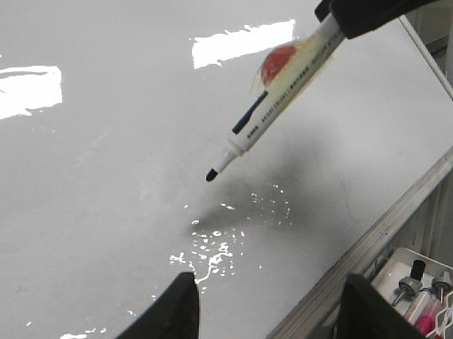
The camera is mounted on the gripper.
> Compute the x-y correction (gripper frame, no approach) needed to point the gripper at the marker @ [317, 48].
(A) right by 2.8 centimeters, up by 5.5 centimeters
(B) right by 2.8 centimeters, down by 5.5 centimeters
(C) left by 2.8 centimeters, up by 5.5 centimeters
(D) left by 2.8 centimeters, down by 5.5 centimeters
A
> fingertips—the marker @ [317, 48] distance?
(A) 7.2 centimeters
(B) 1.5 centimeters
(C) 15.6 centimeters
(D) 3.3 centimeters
C
